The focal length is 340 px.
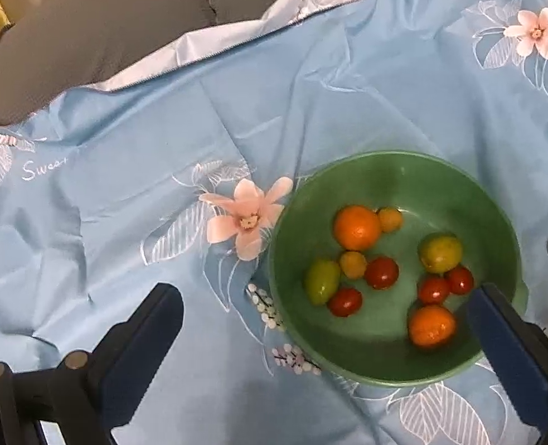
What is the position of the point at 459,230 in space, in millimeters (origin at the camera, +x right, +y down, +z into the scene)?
(183, 11, 306)

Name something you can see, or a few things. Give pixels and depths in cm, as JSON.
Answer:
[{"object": "green bowl", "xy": [507, 241], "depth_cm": 23.9}, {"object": "blue cloth", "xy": [362, 93], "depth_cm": 44.1}]

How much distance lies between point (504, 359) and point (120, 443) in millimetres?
374

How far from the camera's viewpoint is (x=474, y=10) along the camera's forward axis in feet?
1.465

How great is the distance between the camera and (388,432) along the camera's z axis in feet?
0.817

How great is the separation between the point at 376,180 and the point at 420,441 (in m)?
0.253

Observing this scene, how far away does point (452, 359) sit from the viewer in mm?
227

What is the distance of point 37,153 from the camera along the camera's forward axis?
1.545 feet

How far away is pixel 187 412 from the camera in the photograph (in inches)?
11.61

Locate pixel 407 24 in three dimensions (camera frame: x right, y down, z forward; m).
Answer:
(0.229, -0.353, 0.500)

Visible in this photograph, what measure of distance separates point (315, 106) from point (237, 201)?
16.9 cm

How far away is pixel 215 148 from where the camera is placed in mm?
428

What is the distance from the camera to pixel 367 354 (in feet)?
0.935

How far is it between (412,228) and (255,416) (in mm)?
244

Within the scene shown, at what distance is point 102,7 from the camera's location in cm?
42.2

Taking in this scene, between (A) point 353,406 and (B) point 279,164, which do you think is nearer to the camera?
(A) point 353,406

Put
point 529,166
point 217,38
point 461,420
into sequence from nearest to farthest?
point 461,420
point 529,166
point 217,38

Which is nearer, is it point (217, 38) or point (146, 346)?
point (146, 346)
